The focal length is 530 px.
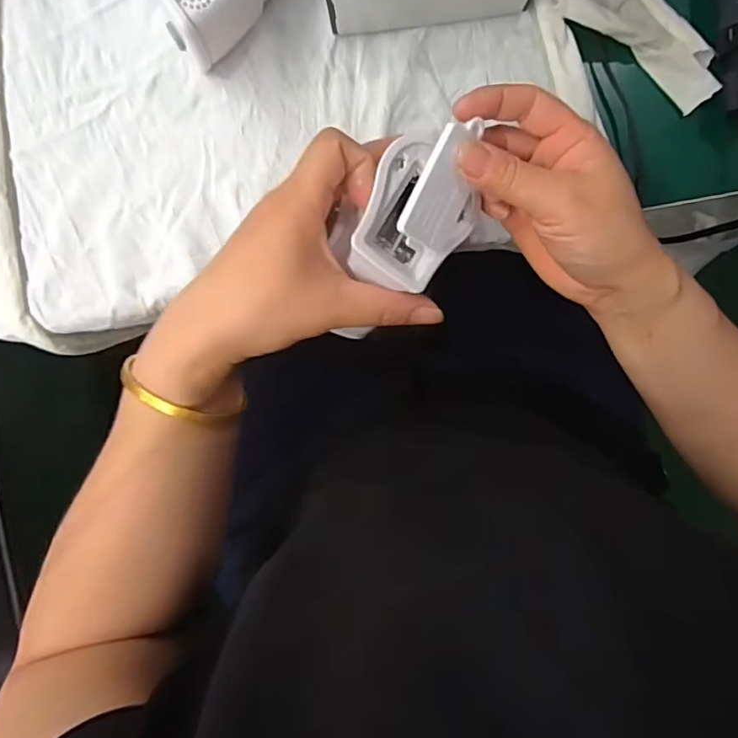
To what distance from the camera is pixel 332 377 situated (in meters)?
0.443

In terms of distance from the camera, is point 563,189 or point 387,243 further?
point 387,243

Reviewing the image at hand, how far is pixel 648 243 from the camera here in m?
0.248

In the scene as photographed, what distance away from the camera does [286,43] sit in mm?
316

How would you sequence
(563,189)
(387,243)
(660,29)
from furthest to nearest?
(660,29), (387,243), (563,189)

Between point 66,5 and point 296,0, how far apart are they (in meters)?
0.138

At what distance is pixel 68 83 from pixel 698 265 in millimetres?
814

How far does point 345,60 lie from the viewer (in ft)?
1.041

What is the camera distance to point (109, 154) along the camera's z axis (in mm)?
332

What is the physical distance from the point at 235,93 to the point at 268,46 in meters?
0.036

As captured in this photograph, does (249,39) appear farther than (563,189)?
Yes

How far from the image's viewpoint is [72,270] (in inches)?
13.62

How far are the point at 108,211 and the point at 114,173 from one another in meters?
0.023

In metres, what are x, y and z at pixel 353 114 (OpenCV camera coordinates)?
(-0.009, -0.165, 0.322)

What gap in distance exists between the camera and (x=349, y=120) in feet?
1.060

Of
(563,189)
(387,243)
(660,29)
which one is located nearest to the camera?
(563,189)

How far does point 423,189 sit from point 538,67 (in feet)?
0.515

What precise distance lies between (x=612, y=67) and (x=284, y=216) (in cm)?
24.0

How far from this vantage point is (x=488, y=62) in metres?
0.313

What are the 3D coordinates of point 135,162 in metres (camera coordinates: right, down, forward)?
(-0.141, -0.130, 0.333)

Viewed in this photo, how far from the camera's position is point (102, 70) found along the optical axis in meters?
0.325

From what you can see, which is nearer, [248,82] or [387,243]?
[387,243]

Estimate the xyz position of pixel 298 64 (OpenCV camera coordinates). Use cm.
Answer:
(-4.4, -19.6, 32.0)
